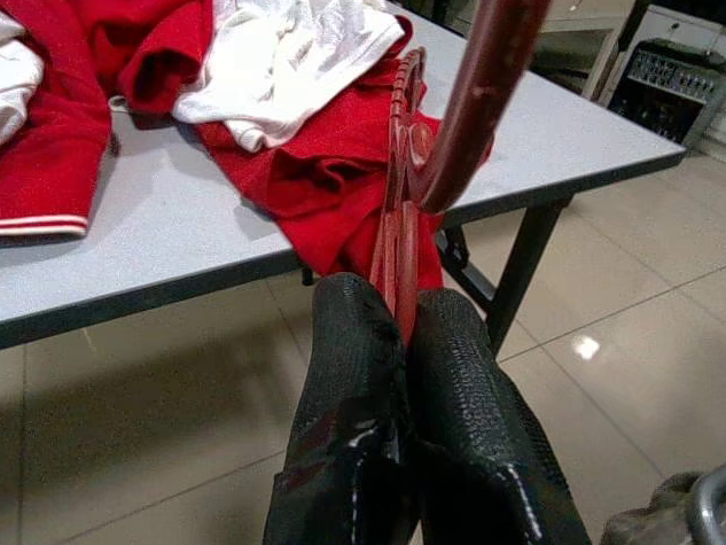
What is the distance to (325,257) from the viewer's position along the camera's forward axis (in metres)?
0.231

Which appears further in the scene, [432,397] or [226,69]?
[226,69]

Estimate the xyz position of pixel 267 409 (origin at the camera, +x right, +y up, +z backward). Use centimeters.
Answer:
(-18.8, -26.9, -90.5)

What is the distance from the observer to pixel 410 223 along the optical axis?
0.084 metres

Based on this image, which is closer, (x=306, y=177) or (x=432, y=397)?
(x=432, y=397)

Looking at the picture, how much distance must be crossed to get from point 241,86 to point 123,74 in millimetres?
75

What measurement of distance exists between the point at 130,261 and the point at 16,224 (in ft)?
0.178

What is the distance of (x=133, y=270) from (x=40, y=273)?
38mm

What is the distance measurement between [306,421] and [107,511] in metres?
0.900

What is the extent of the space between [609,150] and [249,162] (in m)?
0.271

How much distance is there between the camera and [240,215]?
24.7 cm

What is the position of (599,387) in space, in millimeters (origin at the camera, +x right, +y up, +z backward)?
(520, -254, -1018)

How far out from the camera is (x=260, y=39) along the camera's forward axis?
0.319m

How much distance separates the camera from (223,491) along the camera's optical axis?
2.619 ft

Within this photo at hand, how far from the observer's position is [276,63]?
12.35 inches

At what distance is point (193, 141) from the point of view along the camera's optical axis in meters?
0.298

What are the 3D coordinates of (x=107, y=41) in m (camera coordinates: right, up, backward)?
(-0.172, 0.155, -0.307)

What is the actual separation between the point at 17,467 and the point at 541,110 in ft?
3.215

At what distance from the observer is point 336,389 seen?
6.1cm

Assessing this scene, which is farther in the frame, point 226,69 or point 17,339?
point 226,69

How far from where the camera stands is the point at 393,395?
0.062 metres

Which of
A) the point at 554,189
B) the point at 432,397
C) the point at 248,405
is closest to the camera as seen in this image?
the point at 432,397

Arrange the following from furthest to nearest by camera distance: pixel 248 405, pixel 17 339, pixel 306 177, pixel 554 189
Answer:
pixel 248 405
pixel 554 189
pixel 306 177
pixel 17 339
